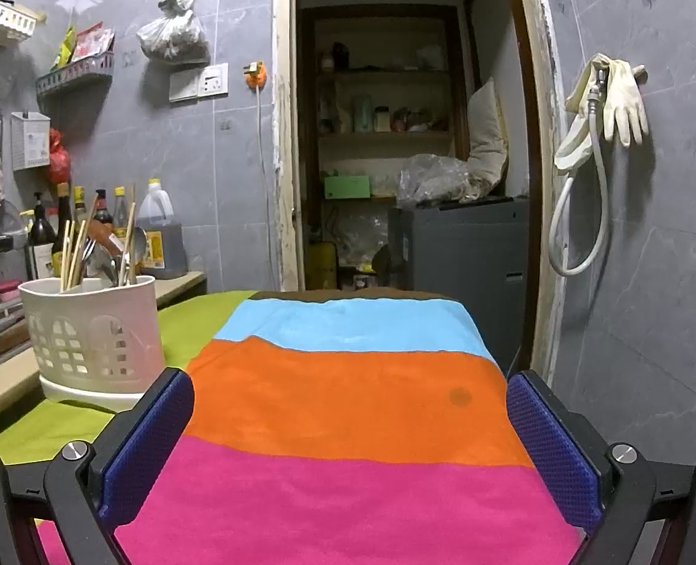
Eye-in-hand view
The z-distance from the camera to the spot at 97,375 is 30.3 cm.
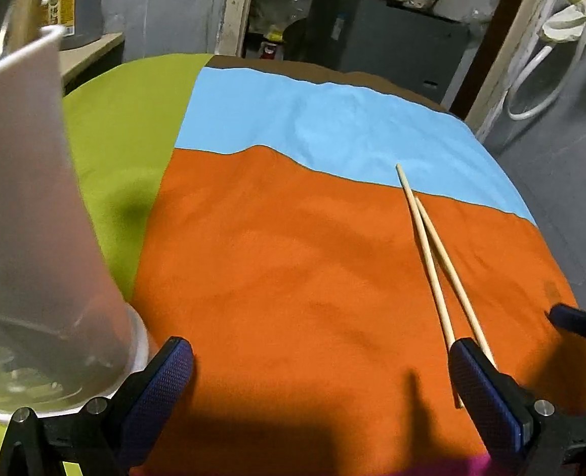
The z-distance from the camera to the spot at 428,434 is 11.5 cm.
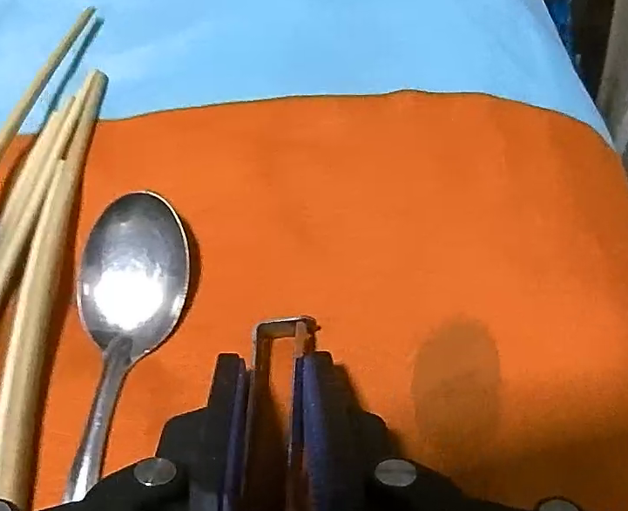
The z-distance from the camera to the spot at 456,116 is 15.3 cm.
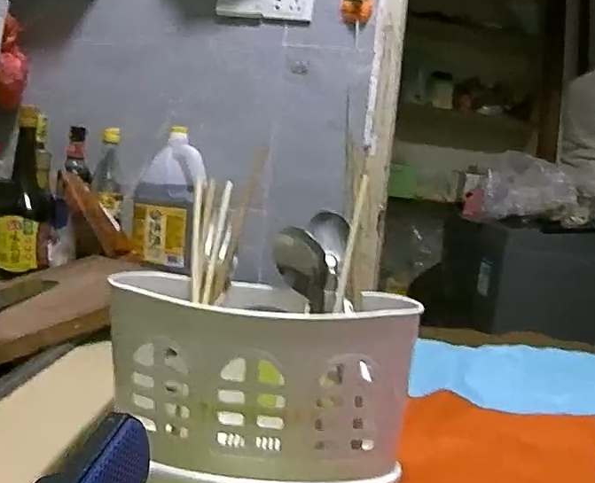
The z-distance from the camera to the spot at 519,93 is 213.2 cm.
